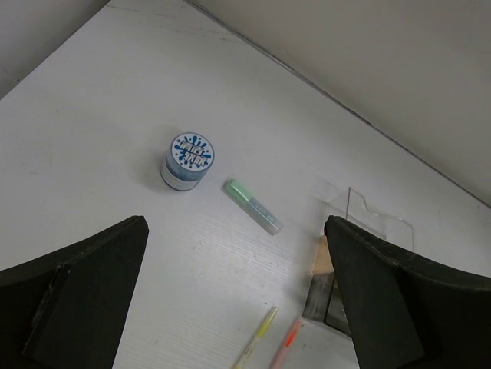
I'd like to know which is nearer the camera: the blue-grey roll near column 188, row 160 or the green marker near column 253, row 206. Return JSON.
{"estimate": "blue-grey roll"}

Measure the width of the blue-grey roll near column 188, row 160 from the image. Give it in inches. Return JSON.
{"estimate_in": 2.3}

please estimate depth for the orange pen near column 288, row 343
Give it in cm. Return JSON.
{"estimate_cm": 44.3}

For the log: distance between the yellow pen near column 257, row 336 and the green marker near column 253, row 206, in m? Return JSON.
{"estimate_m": 0.194}

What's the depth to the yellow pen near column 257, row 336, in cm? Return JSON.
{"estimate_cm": 42.9}

